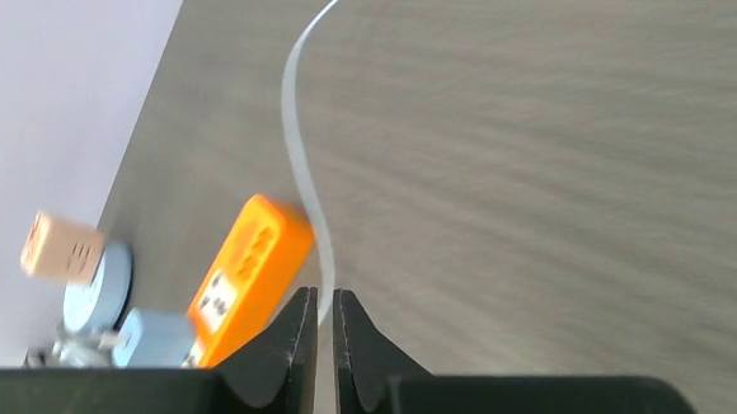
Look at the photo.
Query: The beige socket width? Round it.
Result: 0.07 m
Query: Seen from the camera, which is farther off, the beige socket or the light-blue cube at x=156, y=339?
Result: the beige socket
Query: What is the direct line distance between the light-blue cube at x=156, y=339 and the beige socket at x=64, y=250? Round it.
Result: 0.20 m
